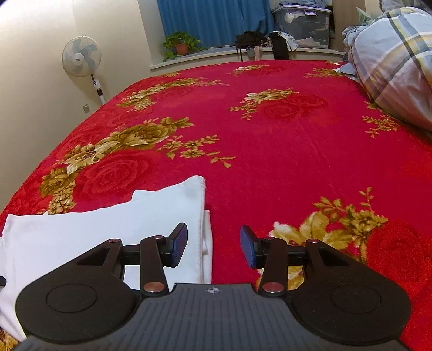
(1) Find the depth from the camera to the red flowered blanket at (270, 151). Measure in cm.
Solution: 39.7
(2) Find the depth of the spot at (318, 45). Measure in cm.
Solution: 148.4
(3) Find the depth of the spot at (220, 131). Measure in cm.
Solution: 49.2
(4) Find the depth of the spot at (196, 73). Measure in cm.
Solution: 114.9
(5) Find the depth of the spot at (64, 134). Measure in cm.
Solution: 150.5
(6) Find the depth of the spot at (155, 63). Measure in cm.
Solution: 179.8
